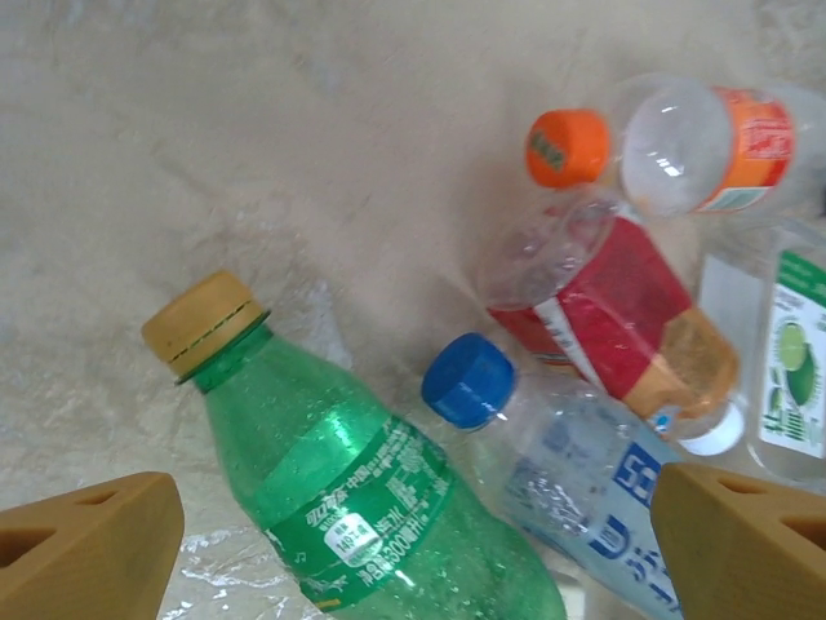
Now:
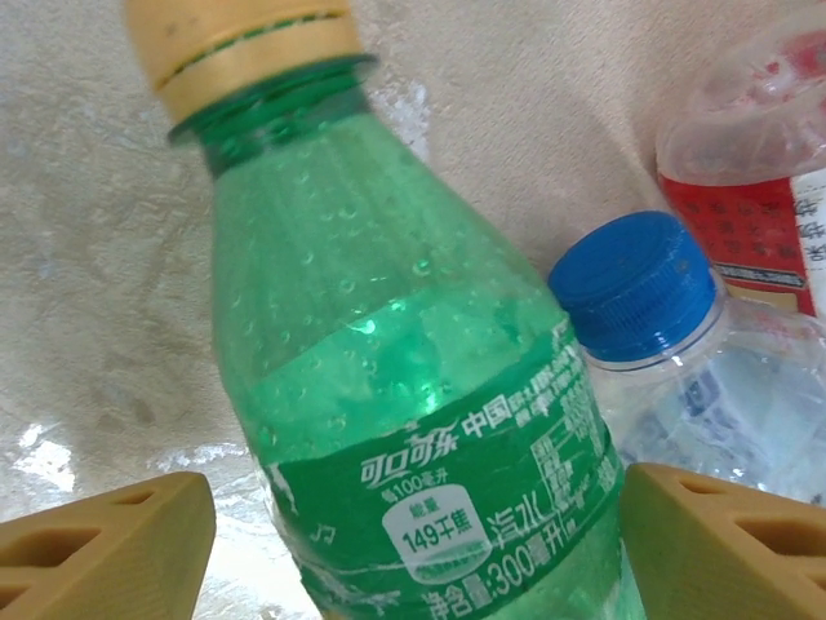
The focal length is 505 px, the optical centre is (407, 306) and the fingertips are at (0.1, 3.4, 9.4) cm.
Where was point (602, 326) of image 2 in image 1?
[451, 408]
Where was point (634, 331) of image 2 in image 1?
[471, 406]
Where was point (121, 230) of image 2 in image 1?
[154, 402]
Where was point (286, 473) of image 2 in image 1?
[274, 531]
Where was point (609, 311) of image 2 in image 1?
[451, 399]
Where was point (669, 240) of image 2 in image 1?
[477, 351]
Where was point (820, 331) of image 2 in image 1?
[585, 388]
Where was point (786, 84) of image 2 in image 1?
[532, 248]
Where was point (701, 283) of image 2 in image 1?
[501, 371]
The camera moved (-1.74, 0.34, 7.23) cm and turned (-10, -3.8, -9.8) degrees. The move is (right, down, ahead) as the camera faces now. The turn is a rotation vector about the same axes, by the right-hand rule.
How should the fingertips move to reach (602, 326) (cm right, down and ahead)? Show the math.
In image 1: (451, 408)
Lens distortion: small
With the camera's turn undone = (451, 408) rotated by (10, 3.8, 9.8) degrees = (473, 328)
Parallax in x = 473 - 602 = -129 px
Pixels from centre = 473 - 407 = 66 px
Depth = (focal length · move right - pixels from centre · move ahead) / parallax = (505 · (-1.74) - 66 · 7.23) / (-129) = (-878.7 - 477.18) / (-129) = -1355.88 / (-129) = 10.5 cm
Right of the camera = (x - centre x) · depth / focal length = (602 - 407) · 10.5 / 505 = 4.1 cm
Down from the camera = (y - centre y) · depth / focal length = (326 - 306) · 10.5 / 505 = 0.4 cm
Offset = (right, down, depth) - fingertips = (4.1, 0.4, 10.5) - (0.1, 3.4, 9.4) = (4.0, -3.0, 1.1) cm
Is that point where the fingertips would close? no
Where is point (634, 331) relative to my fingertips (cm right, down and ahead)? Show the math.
In image 1: (471, 406)
Lens distortion: small
With the camera's turn undone = (471, 406) rotated by (10, 3.8, 9.8) degrees = (493, 330)
Parallax in x = 493 - 634 = -141 px
Pixels from centre = 493 - 407 = 86 px
Depth = (focal length · move right - pixels from centre · move ahead) / parallax = (505 · (-1.74) - 86 · 7.23) / (-141) = (-878.7 - 621.78) / (-141) = -1500.48 / (-141) = 10.6 cm
Right of the camera = (x - centre x) · depth / focal length = (634 - 407) · 10.6 / 505 = 4.8 cm
Down from the camera = (y - centre y) · depth / focal length = (331 - 306) · 10.6 / 505 = 0.5 cm
Offset = (right, down, depth) - fingertips = (4.8, 0.5, 10.6) - (0.1, 3.4, 9.4) = (4.7, -2.9, 1.2) cm
Is that point where the fingertips would close? no
